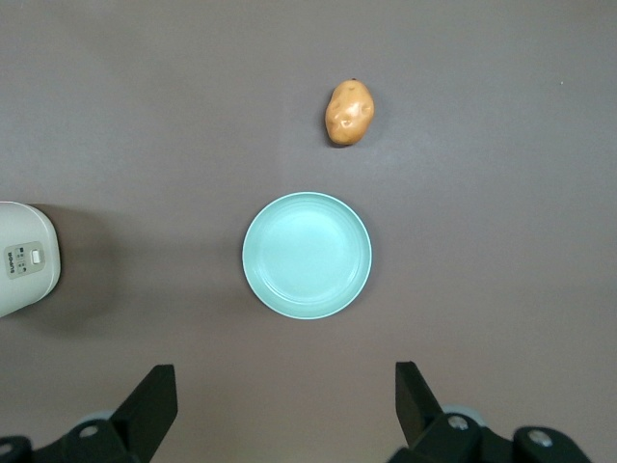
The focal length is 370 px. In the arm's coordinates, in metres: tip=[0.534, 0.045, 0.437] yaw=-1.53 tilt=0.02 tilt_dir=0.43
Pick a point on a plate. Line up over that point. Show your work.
Plate: at (307, 256)
Spot straight below the gripper: (309, 235)
Gap right in the picture ~ -0.005 m
Gap up in the picture ~ -0.034 m
Picture right, in the arm's axes = (cos(yaw), sin(yaw)) = (cos(-1.53), sin(-1.53)) = (0.041, -0.999)
Picture up, in the arm's axes = (-sin(yaw), cos(yaw)) = (0.999, 0.041)
Move = gap right * picture right + gap up * picture up = -0.005 * (0.041, -0.999) + (-0.034) * (0.999, 0.041) = (-0.034, 0.004) m
Target = tip + move = (0.534, 0.045) + (-0.034, 0.004) = (0.500, 0.049) m
Distance to move = sqrt((-0.034)**2 + 0.004**2) = 0.034 m
Lined up before moving (within 0.02 m)? 0.034 >= 0.02, so no
